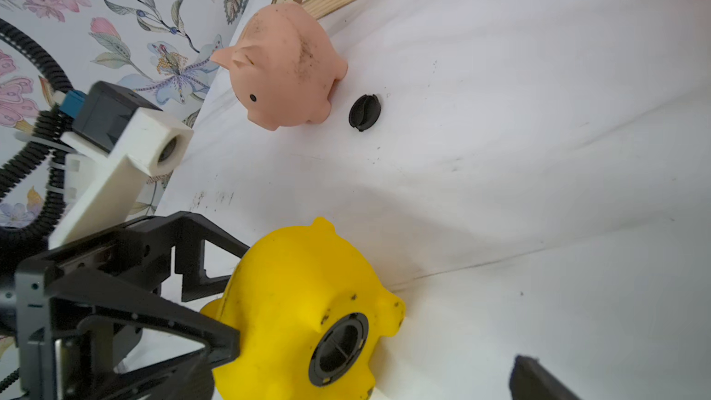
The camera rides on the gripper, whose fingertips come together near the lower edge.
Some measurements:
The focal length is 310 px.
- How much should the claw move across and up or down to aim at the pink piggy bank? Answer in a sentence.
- Adjust 7 centimetres left and 7 centimetres up.
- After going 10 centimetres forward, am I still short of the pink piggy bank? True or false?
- True.
